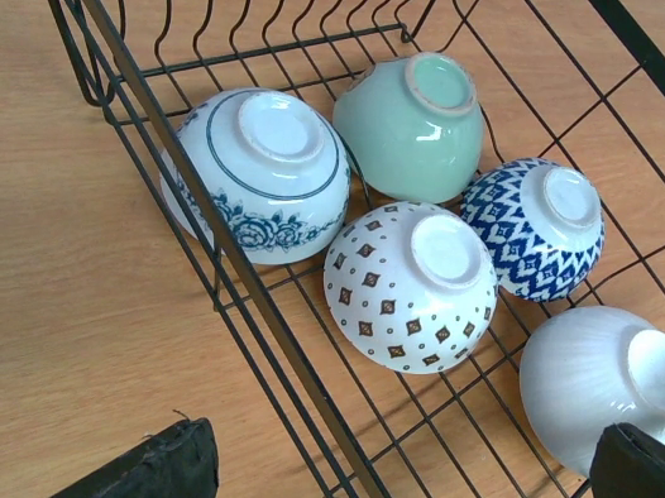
With respect to the blue-and-white patterned ceramic bowl at pixel 535,209, the rack at pixel 402,451 is positioned to the left in the frame.
Vertical direction of the rack at pixel 402,451 from the blue-and-white patterned ceramic bowl at pixel 535,209 in the frame: down
